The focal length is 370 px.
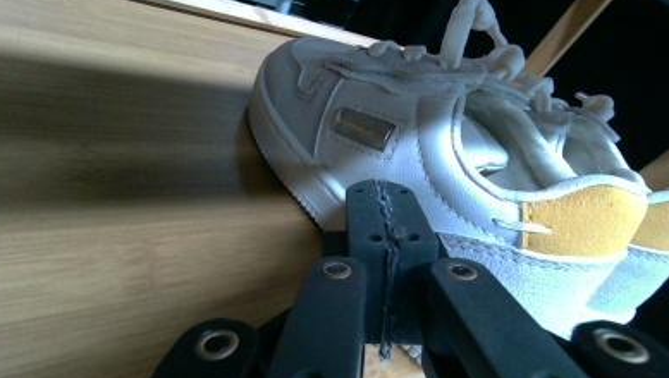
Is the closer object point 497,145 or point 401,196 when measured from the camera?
point 401,196

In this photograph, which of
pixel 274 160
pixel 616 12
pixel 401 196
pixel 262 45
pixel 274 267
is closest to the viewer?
pixel 401 196

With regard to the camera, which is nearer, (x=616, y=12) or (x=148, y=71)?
(x=148, y=71)

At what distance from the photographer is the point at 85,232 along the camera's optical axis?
0.343 feet

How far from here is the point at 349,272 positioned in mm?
72

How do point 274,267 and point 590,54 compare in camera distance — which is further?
point 590,54

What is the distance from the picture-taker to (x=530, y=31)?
46.05 inches

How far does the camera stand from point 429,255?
0.08 m

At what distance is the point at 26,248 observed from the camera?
0.314 feet

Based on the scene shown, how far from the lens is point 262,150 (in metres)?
0.15

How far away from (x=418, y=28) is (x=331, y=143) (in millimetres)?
1509

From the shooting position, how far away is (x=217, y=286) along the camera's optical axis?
11.0 cm

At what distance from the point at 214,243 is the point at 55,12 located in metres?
0.13

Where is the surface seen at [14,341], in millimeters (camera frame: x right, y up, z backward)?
(-69, -33, -82)

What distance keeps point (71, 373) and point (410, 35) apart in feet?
5.25

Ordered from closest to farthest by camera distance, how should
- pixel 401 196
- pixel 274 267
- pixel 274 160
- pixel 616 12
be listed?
1. pixel 401 196
2. pixel 274 267
3. pixel 274 160
4. pixel 616 12

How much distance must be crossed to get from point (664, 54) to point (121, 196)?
1.20 metres

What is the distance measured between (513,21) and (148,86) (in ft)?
4.48

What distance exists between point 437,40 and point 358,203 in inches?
59.86

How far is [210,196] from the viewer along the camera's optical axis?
5.17 inches

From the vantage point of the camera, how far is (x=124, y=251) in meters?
0.10

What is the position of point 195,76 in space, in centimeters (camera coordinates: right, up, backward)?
(-6.4, 5.2, -17.3)

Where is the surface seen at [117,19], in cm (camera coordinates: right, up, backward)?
(-10.1, 7.9, -17.7)
